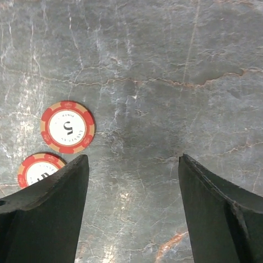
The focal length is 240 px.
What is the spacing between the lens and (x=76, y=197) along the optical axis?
118 mm

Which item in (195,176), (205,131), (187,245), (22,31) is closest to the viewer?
(195,176)

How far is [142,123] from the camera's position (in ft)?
0.59

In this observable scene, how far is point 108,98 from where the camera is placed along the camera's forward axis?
176 millimetres

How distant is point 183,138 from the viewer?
0.18 metres

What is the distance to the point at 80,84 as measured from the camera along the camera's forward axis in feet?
0.56

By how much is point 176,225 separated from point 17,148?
14.4 centimetres

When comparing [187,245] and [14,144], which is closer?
[14,144]

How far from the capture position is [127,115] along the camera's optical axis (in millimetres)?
179

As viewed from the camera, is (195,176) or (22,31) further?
(22,31)

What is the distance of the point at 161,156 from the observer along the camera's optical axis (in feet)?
0.61

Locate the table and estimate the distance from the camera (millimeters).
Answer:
(245, 82), 178 millimeters

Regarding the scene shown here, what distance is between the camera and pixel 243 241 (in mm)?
60

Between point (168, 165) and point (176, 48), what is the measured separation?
3.49 inches

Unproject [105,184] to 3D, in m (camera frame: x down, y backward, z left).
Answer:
(0.042, -0.190, 0.021)

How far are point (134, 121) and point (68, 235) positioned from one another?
9.7 centimetres

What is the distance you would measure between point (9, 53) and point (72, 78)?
46 millimetres

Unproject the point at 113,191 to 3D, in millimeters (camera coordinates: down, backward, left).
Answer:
(49, -192, 14)
